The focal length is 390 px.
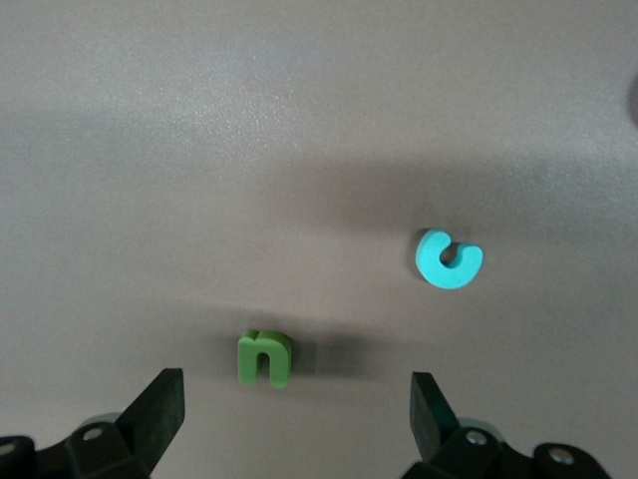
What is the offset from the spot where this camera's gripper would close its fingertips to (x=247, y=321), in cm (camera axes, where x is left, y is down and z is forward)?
(2.4, -2.6, 1.4)

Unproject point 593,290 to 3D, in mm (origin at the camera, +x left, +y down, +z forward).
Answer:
(-116, 20, 163)

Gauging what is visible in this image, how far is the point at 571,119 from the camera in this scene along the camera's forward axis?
0.149 metres

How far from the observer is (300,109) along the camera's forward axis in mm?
155

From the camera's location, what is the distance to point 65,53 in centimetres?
15.6

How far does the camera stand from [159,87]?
156mm

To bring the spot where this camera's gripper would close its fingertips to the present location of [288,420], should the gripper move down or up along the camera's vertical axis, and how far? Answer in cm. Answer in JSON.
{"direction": "down", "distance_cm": 2.5}

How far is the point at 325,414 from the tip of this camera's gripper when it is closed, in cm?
3.3

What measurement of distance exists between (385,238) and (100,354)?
149mm

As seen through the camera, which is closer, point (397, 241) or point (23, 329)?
point (397, 241)

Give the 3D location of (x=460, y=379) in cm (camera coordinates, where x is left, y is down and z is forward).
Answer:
(-6.4, 6.3, 17.7)

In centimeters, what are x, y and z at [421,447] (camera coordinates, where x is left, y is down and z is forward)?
(-3.4, 7.0, 13.2)

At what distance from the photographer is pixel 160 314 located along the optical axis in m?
0.180

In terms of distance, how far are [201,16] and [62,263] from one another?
12.6cm

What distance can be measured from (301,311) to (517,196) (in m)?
0.104

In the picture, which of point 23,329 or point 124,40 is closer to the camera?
point 124,40

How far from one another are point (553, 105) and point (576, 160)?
24 millimetres

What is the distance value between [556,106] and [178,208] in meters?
0.159

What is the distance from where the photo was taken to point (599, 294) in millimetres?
164

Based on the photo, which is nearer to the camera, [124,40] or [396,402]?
[124,40]

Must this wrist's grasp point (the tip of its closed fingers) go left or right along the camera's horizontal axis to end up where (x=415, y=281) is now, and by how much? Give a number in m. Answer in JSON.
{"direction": "right", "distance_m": 0.051}

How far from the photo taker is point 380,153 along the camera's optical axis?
0.157 meters

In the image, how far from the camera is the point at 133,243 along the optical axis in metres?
0.173

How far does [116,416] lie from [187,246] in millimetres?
97

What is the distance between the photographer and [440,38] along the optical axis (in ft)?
0.476
